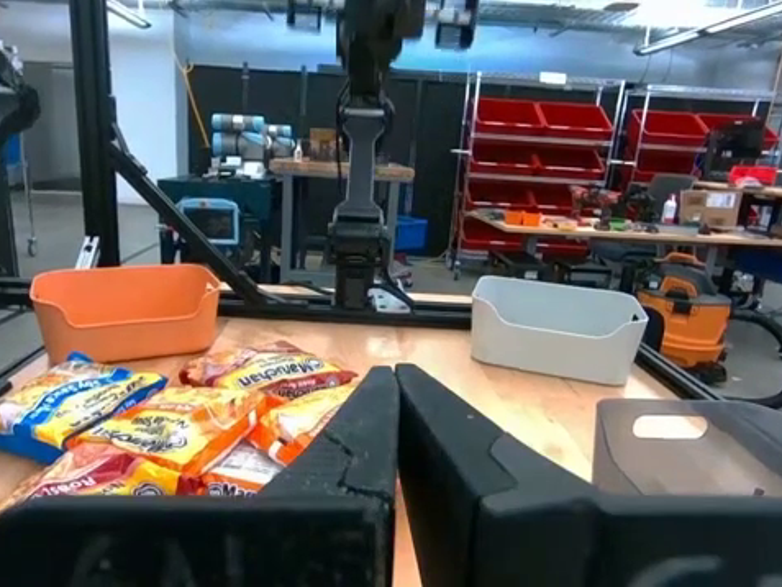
The axial distance from the jaws to the orange Maruchan packet at x=276, y=368 is 36.0 cm.
The arm's lateral step to align the jaws with the orange Maruchan packet at x=276, y=368 is 7.0 cm to the left.
